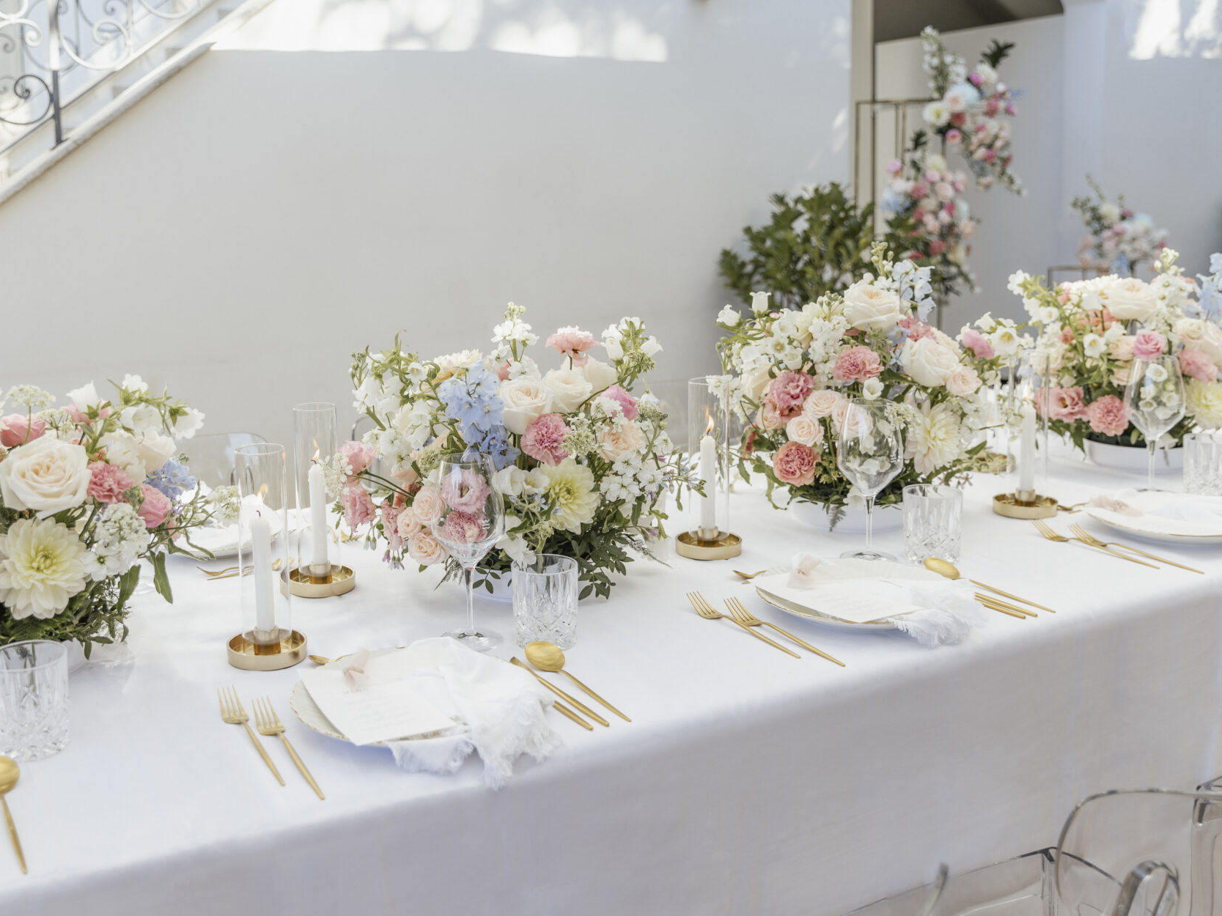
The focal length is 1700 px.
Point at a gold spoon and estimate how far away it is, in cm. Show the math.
Pixel: (957, 576)
Edge pixels: (925, 561), (1054, 612)
Apparent size = sqrt((1054 - 925)^2 + (612 - 561)^2) = 139 px
Real size: about 17.1 cm
Distance from the camera = focal length * real size / apparent size = 1700 * 17.1 / 139 = 209.1 cm
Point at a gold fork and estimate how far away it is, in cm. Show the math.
Pixel: (1120, 544)
Edge pixels: (1071, 531), (1204, 571)
Apparent size = sqrt((1204 - 1071)^2 + (571 - 531)^2) = 139 px
Real size: about 18.7 cm
Distance from the camera = focal length * real size / apparent size = 1700 * 18.7 / 139 = 228.7 cm
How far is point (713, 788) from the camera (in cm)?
167.6
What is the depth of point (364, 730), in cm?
159.6
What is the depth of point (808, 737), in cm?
172.8
